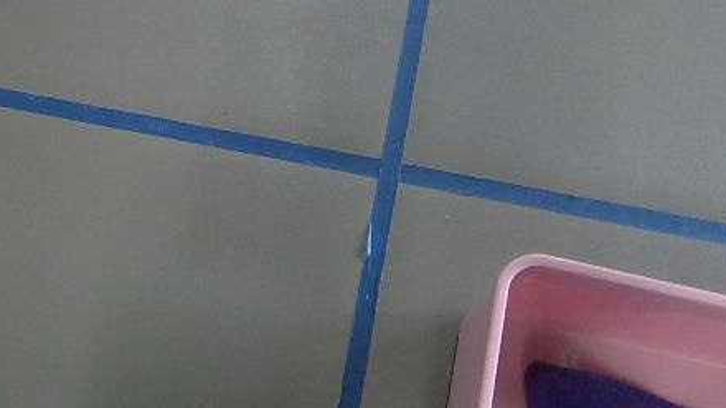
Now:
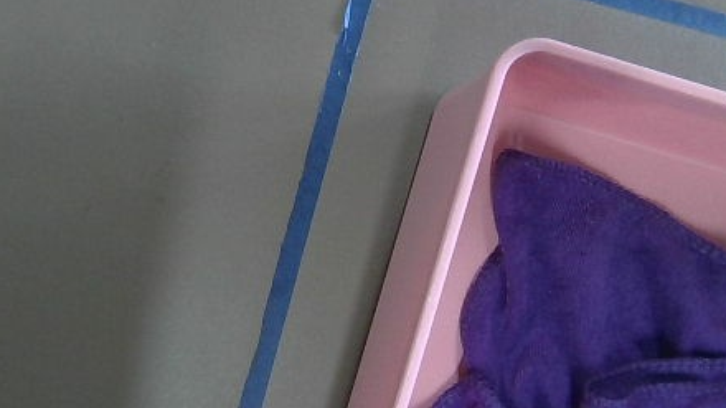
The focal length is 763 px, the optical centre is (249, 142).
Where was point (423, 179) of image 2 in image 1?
[455, 396]
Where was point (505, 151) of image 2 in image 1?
[532, 364]
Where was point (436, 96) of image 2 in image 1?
[460, 314]
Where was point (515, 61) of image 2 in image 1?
[516, 276]
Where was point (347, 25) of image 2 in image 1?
[370, 253]
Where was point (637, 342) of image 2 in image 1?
out of view
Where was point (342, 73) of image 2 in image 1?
[369, 297]
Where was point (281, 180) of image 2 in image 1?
[320, 405]
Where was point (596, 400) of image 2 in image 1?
out of view
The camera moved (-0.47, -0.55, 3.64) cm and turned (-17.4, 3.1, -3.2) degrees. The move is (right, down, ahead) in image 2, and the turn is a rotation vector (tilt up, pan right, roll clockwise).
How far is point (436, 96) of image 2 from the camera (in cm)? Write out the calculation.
Same point in image 1: (460, 314)
Lens distortion: small
Corrected for the turn = (460, 314) rotated by (17.4, -3.1, 3.2) degrees = (408, 89)
Disparity in x = 408 − 436 = -28 px
Pixels from centre = 408 − 249 = 159 px
Depth = (focal length × move right − pixels from centre × move ahead) ÷ disparity = (763 × (-0.47) − 159 × 3.64) ÷ (-28) = (-358.61 − 578.76) ÷ (-28) = -937.37 ÷ (-28) = 33.5 cm
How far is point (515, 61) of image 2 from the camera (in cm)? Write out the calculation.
Same point in image 1: (516, 276)
Lens distortion: small
Corrected for the turn = (516, 276) rotated by (17.4, -3.1, 3.2) degrees = (467, 55)
Disparity in x = 467 − 515 = -48 px
Pixels from centre = 467 − 249 = 218 px
Depth = (focal length × move right − pixels from centre × move ahead) ÷ disparity = (763 × (-0.47) − 218 × 3.64) ÷ (-48) = (-358.61 − 793.52) ÷ (-48) = -1152.13 ÷ (-48) = 24.0 cm
